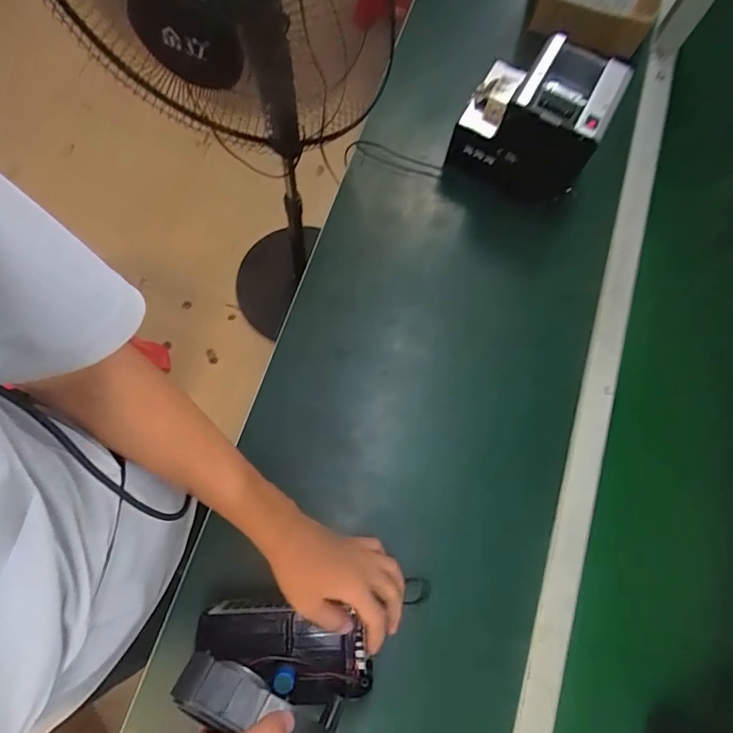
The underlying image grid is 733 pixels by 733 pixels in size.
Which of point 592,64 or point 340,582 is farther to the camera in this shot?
point 592,64

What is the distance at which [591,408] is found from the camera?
650mm

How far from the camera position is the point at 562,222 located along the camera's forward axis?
67.8cm

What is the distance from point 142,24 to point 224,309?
943 millimetres

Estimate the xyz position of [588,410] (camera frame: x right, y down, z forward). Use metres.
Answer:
(0.290, 0.058, 0.650)

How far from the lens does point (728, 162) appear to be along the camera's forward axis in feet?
2.880

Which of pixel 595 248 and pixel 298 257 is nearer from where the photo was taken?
pixel 595 248

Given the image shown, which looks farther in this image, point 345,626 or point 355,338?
point 355,338

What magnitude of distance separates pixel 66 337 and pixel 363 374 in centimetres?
39.5

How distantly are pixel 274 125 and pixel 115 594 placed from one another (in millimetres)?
717

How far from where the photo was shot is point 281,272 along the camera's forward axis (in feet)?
4.456

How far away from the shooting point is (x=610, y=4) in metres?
0.813

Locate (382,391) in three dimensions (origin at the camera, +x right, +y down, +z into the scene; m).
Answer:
(0.020, 0.032, 0.633)

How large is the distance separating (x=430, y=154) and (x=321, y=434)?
0.424 metres

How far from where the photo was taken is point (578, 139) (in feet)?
1.914

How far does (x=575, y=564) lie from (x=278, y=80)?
0.736 metres

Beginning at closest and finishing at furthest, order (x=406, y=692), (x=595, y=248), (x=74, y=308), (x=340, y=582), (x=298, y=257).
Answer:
1. (x=74, y=308)
2. (x=340, y=582)
3. (x=406, y=692)
4. (x=595, y=248)
5. (x=298, y=257)

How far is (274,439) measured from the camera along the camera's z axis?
0.581 metres

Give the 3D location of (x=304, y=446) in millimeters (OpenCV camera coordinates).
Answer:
(-75, 96, 596)

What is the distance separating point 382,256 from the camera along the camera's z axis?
0.653 meters

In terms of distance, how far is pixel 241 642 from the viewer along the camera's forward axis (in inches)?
21.15

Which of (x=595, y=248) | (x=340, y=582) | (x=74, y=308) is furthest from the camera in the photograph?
(x=595, y=248)

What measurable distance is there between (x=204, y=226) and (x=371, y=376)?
928 millimetres
